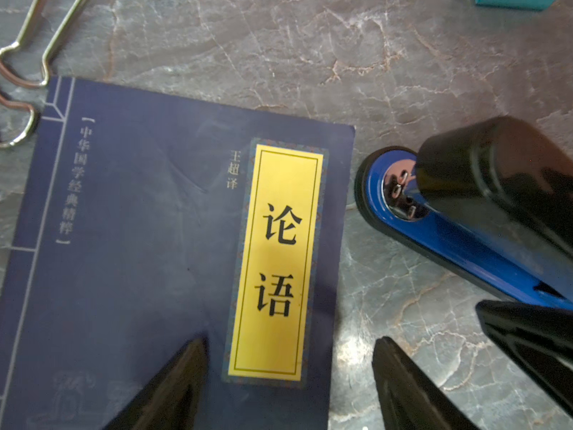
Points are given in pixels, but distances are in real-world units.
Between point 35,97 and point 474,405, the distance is 10 inches.
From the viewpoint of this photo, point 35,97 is 4 inches away.
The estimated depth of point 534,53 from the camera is 6 inches.
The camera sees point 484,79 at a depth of 6 inches.
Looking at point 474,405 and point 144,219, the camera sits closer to point 144,219.
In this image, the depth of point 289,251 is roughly 4 inches.
